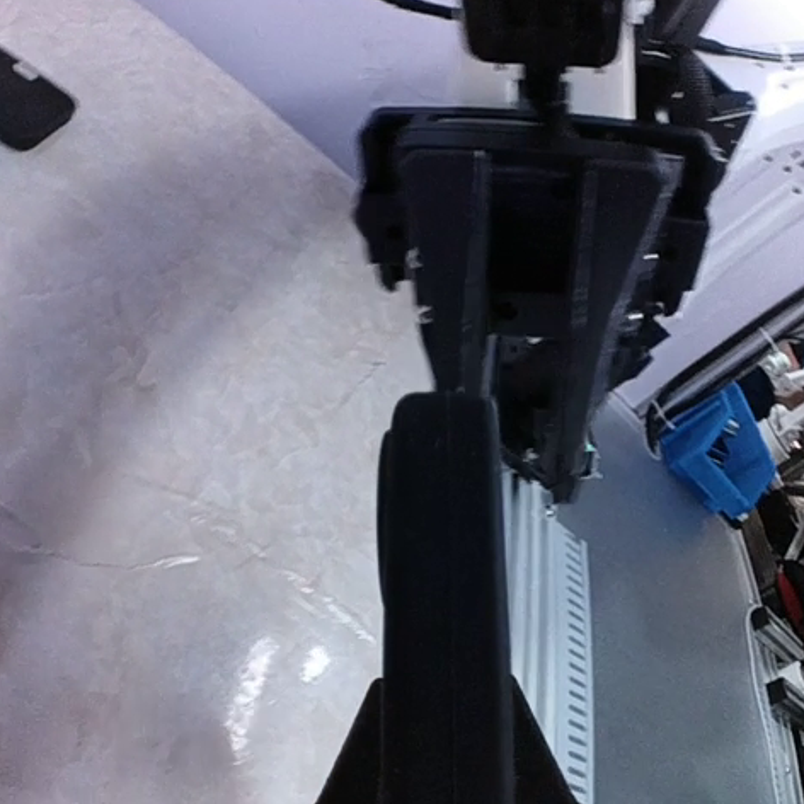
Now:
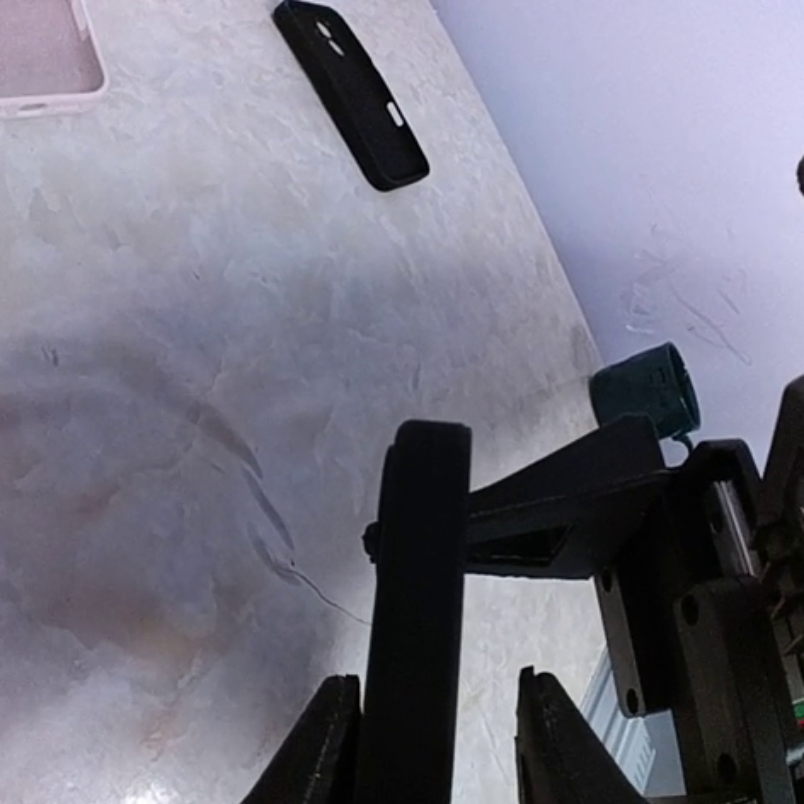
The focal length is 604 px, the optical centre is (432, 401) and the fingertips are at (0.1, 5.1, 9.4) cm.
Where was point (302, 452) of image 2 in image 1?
[8, 436]
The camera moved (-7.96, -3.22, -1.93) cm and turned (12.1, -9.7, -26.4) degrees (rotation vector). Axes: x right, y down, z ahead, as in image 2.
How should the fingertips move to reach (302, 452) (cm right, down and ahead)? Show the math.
Match in image 1: (8, 436)
Lens distortion: too large to triangulate
Depth ≈ 24.3 cm
Right of the camera ≈ -5.4 cm
Down from the camera ≈ 2.1 cm
Offset = (right, down, depth) - fingertips = (-5.4, 2.1, 24.3) - (0.1, 5.1, 9.4) = (-5.5, -3.0, 14.9) cm
If I closed now, would that point be between the fingertips? no
